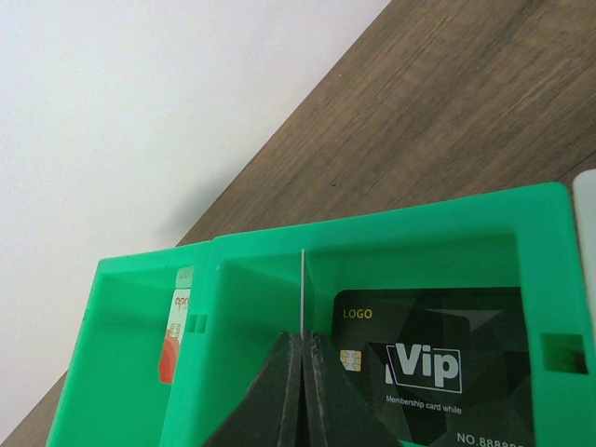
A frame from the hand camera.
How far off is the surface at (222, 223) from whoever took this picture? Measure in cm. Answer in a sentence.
The range from the camera to the surface at (222, 223) is 29.1 cm.
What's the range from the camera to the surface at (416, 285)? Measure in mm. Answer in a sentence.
The camera sees the surface at (416, 285) at a depth of 146 mm.
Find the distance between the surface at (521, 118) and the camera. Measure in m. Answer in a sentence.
Measured from the camera, the surface at (521, 118) is 0.162 m away.
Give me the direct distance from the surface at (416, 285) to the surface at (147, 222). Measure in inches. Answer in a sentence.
In the real scene, the surface at (416, 285) and the surface at (147, 222) are separated by 9.3 in, point to point.
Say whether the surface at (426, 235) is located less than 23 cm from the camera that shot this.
yes
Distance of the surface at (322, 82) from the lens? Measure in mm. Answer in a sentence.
Looking through the camera, the surface at (322, 82) is about 264 mm away.
